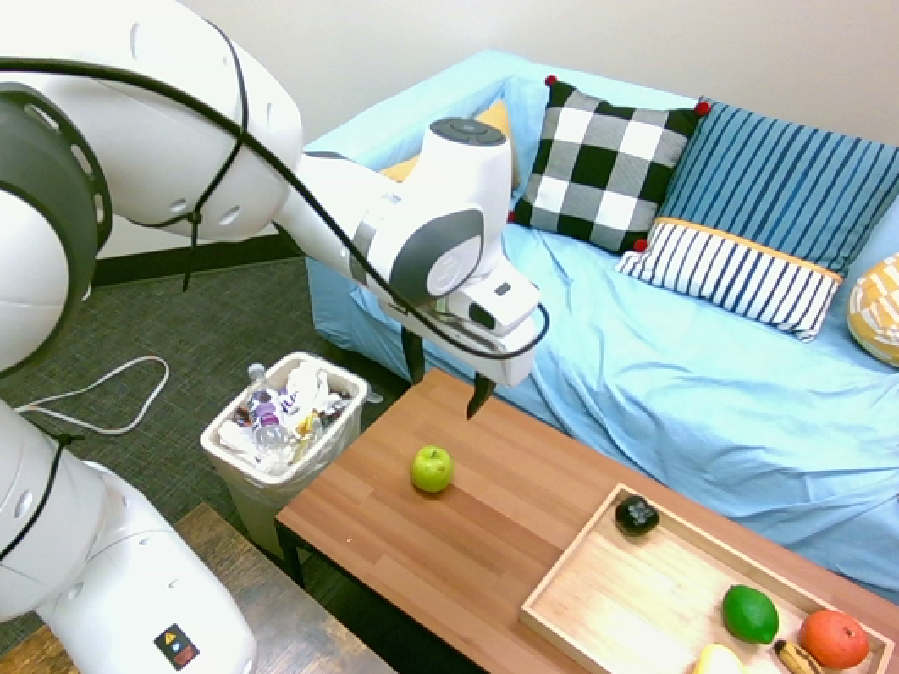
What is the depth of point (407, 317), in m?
0.791
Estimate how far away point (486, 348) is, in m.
0.720
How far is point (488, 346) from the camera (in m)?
0.716
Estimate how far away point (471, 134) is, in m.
0.579
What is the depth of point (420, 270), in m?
0.566
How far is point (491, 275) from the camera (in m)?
0.678
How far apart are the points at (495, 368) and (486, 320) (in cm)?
7.3
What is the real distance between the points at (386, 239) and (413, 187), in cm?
5.3
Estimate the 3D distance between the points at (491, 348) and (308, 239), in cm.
22.8
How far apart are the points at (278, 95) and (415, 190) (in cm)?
23.1
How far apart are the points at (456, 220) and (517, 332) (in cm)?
16.1
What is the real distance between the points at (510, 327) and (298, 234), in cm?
23.1
